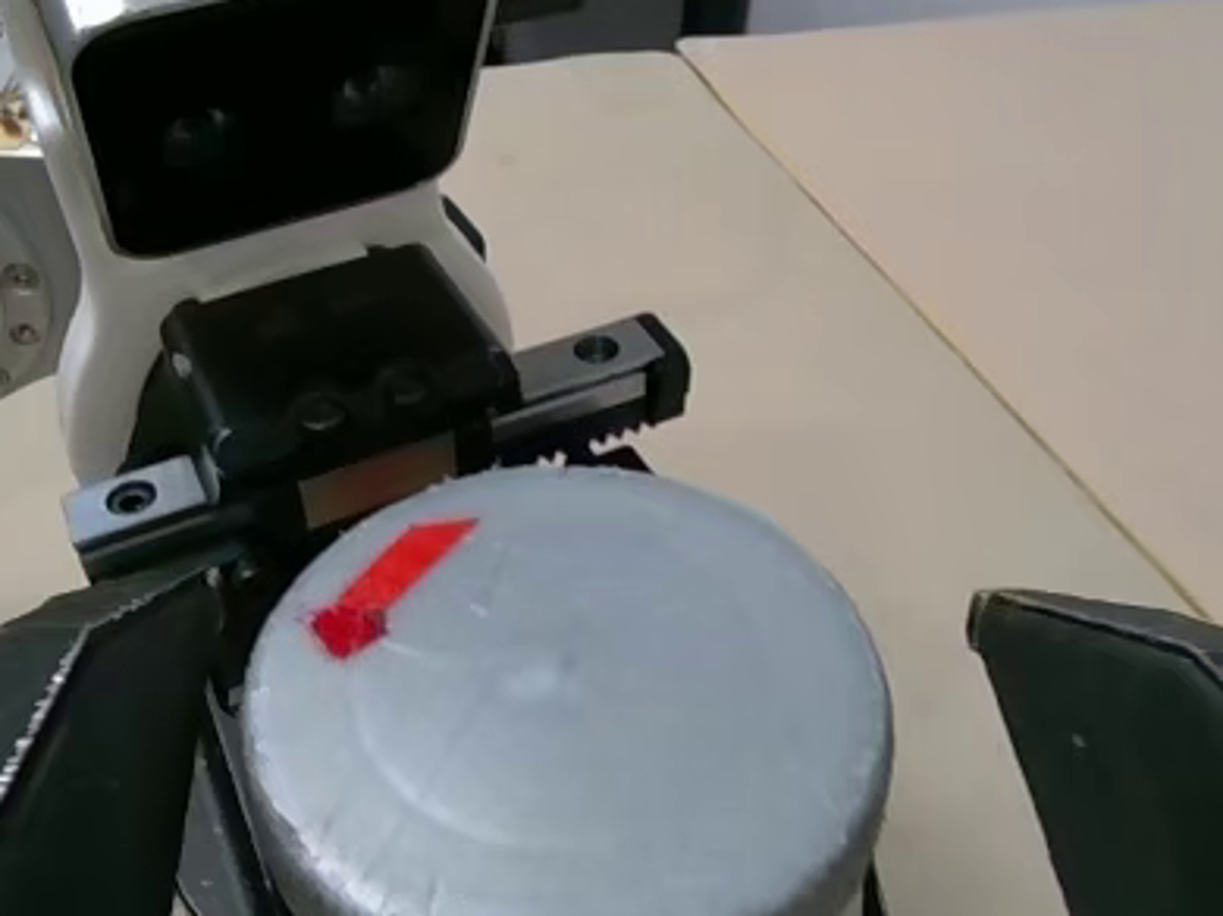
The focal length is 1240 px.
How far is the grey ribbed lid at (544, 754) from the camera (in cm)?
8.9
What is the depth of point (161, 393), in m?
0.157
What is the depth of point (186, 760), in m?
0.094
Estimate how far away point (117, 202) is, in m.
0.128
